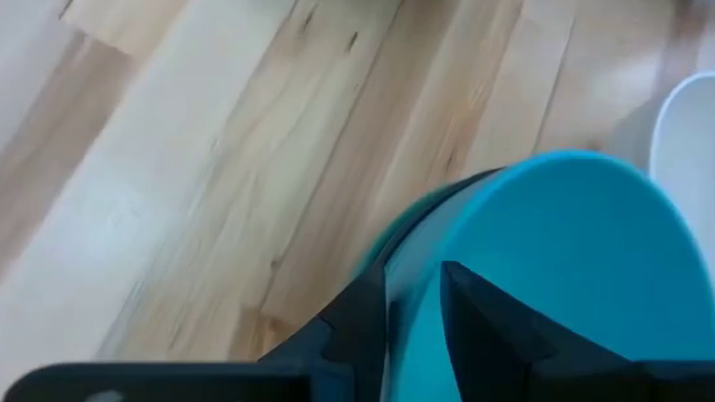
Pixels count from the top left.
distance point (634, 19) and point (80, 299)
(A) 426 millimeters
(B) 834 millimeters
A
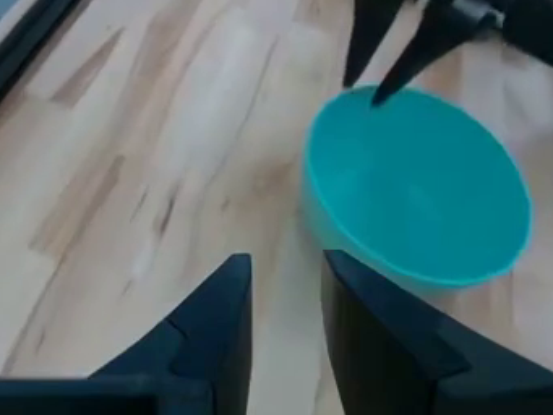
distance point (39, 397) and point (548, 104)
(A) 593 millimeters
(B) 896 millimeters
A
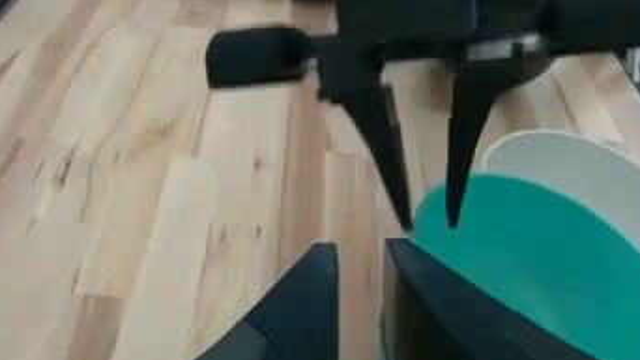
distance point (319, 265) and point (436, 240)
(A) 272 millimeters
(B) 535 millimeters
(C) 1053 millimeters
A
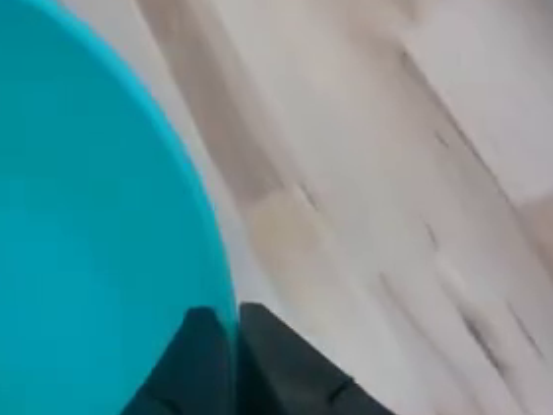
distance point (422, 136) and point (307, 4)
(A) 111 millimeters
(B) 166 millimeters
A
